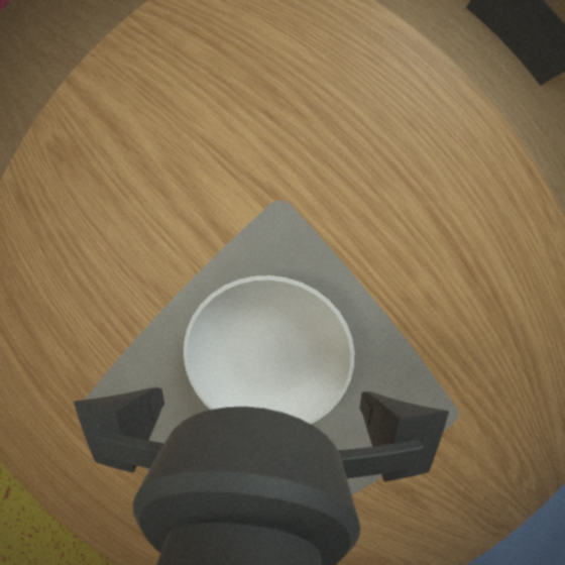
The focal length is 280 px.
Q1. Give me the range from the camera to the point at <442, 543>. (in cm) No need to be exact.
A1. approx. 26 cm

Q2. In this picture, how far from the camera is the bowl at <269, 348>? (in cm) No need to be exact.
A2. approx. 22 cm

Q3. depth from camera for the point at <262, 180>
(in cm) No need to be exact.
A3. approx. 21 cm

Q4. Give the depth of the point at <383, 308> relative to the camera. (in cm) No need to be exact.
A4. approx. 22 cm

Q5. Along the viewing direction, how far away is the point at <428, 503>? (in cm) No need to be exact.
A5. approx. 24 cm

